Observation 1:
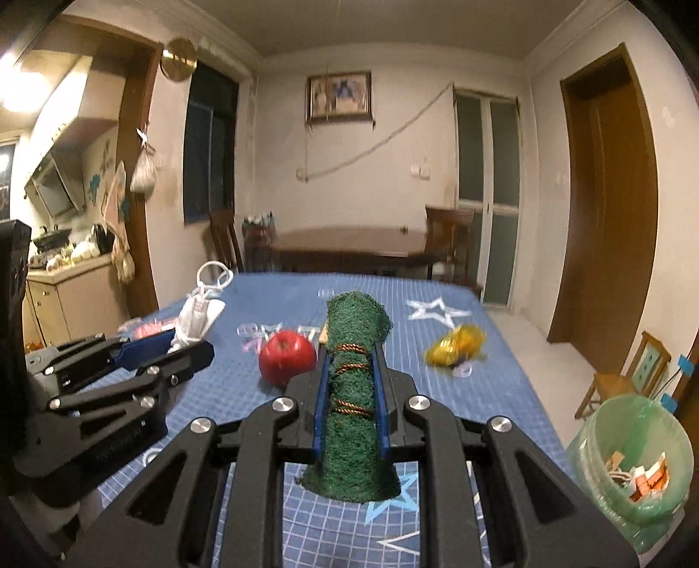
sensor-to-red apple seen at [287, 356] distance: 32.0 cm
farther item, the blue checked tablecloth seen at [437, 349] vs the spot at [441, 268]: The spot at [441, 268]
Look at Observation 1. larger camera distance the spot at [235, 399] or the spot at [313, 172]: The spot at [313, 172]
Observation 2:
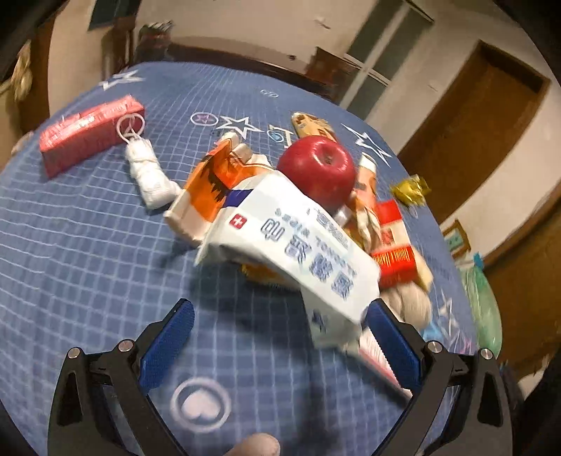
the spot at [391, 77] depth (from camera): 161.8 cm
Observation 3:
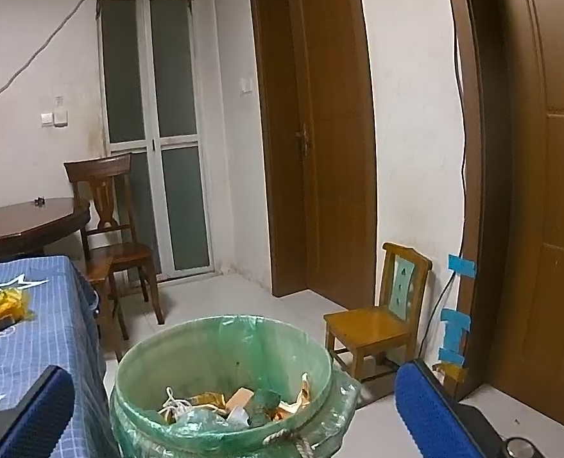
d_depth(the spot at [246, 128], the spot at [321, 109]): 32.4 cm
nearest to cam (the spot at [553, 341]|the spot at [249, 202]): The spot at [553, 341]
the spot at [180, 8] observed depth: 237.5 cm
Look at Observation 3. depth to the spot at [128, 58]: 226.8 cm
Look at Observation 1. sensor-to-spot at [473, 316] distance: 54.6 cm
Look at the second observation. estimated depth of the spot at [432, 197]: 158.2 cm
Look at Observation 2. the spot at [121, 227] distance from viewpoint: 14.5 cm
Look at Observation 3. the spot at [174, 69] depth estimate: 244.7 cm
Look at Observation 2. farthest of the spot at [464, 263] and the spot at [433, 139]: The spot at [433, 139]
